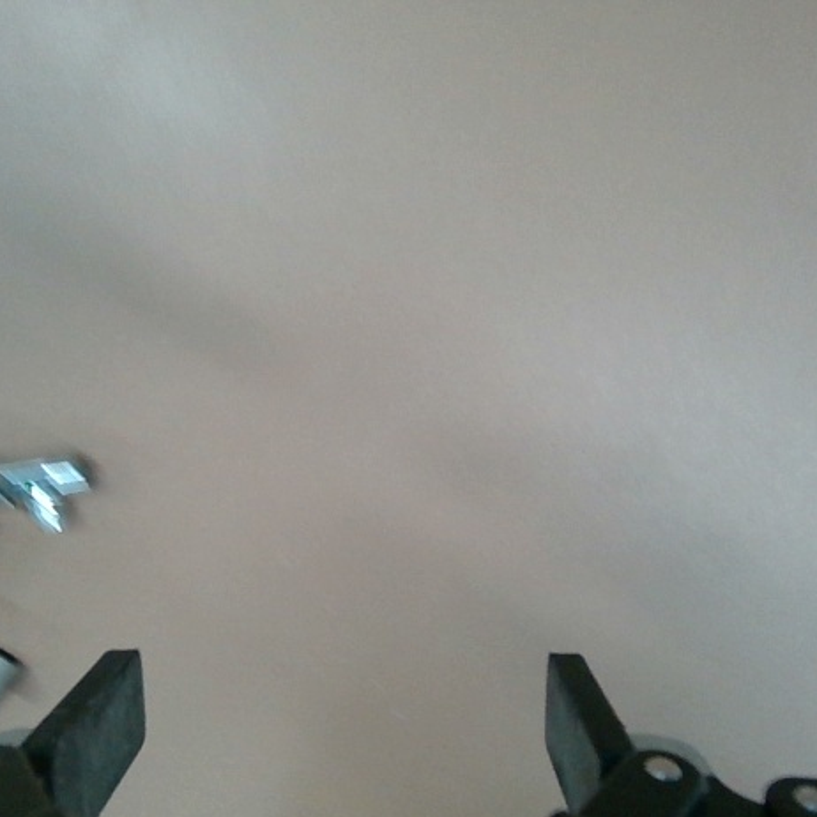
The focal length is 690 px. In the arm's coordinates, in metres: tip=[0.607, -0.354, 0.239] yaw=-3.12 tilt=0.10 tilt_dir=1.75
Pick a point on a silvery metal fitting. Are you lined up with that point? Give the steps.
Silvery metal fitting: pixel (38, 485)
Where the gripper would land: (363, 458)
Offset right in the picture: about -0.185 m
Offset up in the picture: about -0.008 m
Picture right, in the arm's axes = (cos(yaw), sin(yaw)) = (cos(-3.12), sin(-3.12)) = (-1.000, -0.022)
Picture up, in the arm's axes = (-sin(yaw), cos(yaw)) = (0.022, -1.000)
Move = offset right * picture right + offset up * picture up = -0.185 * (-1.000, -0.022) + (-0.008) * (0.022, -1.000) = (0.185, 0.012) m
New position = tip + move = (0.607, -0.354) + (0.185, 0.012) = (0.792, -0.342) m
Length of the move = sqrt(0.185^2 + 0.012^2) = 0.185 m
Lined up (within 0.02 m)? 0.185 >= 0.02, so no
